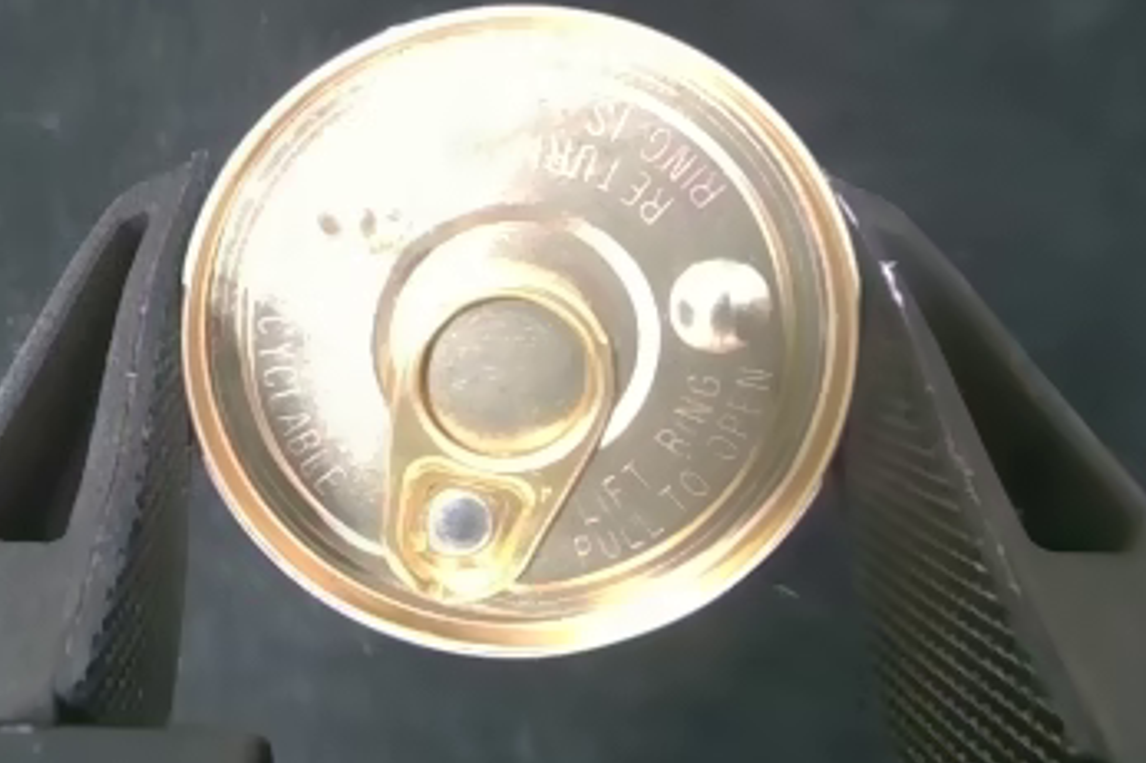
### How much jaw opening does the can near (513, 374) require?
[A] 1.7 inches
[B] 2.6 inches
B

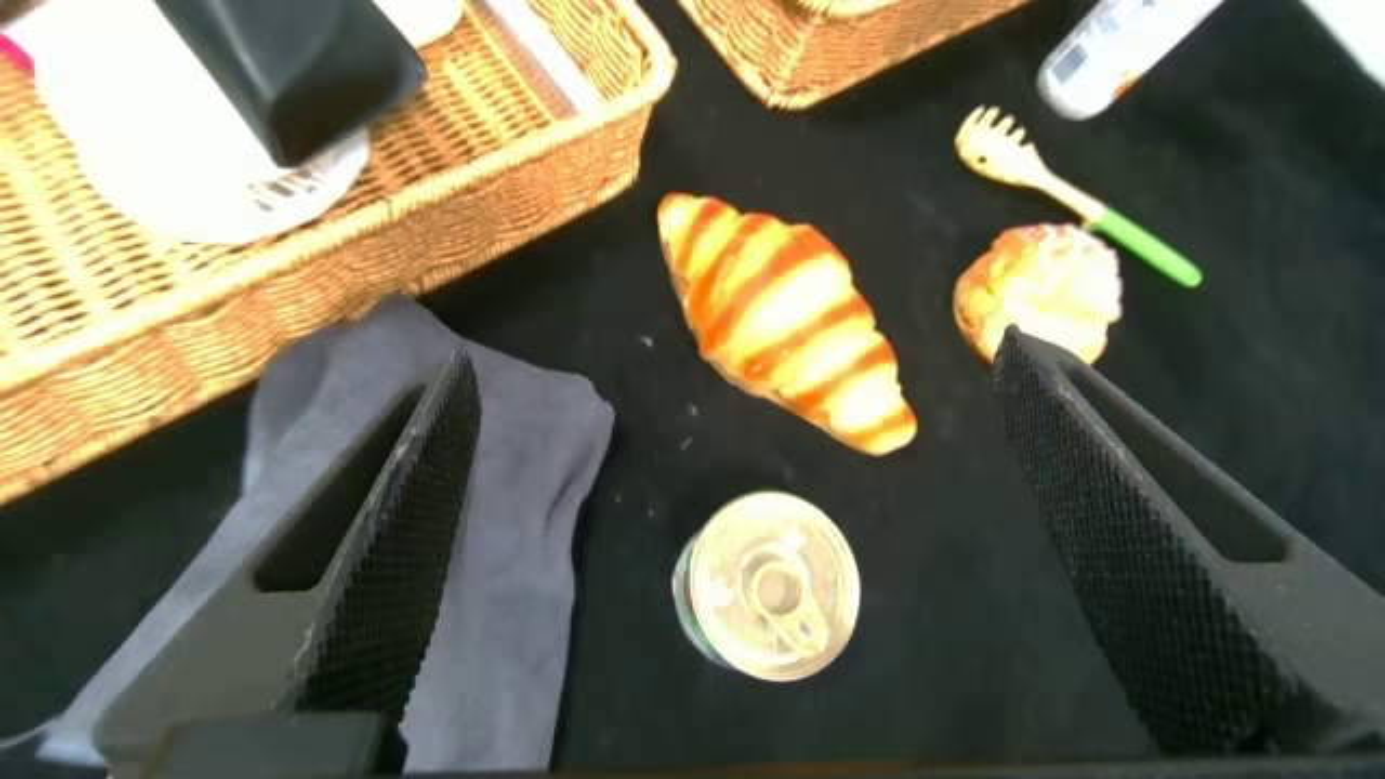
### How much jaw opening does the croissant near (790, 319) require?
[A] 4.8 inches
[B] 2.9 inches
B

